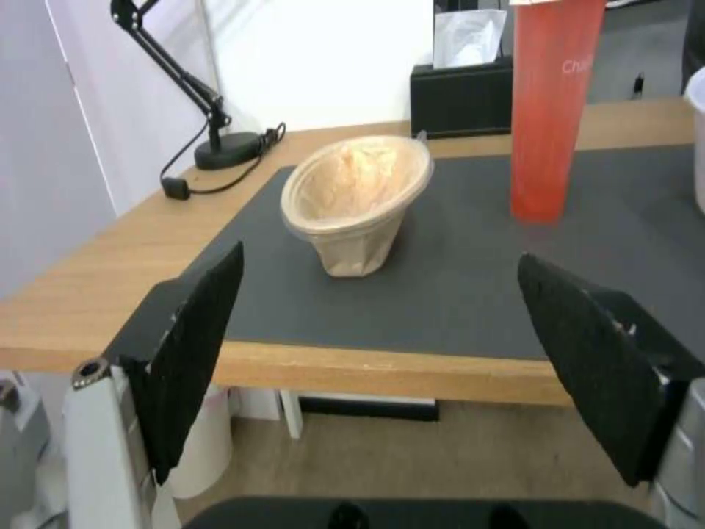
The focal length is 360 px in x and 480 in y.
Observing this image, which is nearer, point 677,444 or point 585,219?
point 677,444

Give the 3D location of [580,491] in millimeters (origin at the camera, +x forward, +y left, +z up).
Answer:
(969, -632, -467)

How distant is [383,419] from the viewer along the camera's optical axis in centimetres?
122.3

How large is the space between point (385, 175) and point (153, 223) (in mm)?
368

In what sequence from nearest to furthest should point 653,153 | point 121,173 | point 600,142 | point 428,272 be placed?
1. point 428,272
2. point 653,153
3. point 600,142
4. point 121,173

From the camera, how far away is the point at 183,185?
1.988 feet

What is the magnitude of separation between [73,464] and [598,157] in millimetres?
638

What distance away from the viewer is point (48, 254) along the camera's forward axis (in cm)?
84.9

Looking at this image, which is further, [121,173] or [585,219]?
[121,173]

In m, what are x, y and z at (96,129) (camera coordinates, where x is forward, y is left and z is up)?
(0.977, 0.701, 0.281)

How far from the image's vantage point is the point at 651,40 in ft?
7.44

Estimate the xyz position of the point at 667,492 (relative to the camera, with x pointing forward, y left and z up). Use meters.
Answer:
(0.074, -0.066, -0.036)

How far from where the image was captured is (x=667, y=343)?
0.08 meters

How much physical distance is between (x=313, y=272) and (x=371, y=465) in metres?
0.85

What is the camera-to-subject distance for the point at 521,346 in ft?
0.90

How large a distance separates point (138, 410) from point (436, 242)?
35.8 cm

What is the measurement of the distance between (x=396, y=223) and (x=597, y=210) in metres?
0.25

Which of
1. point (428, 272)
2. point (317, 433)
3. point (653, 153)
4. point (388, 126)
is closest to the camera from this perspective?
point (428, 272)

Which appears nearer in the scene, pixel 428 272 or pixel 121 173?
pixel 428 272

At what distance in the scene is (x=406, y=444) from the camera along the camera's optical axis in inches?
44.96

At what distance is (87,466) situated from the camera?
59 millimetres

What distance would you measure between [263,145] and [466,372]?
0.62 metres

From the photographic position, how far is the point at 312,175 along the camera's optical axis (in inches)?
16.51
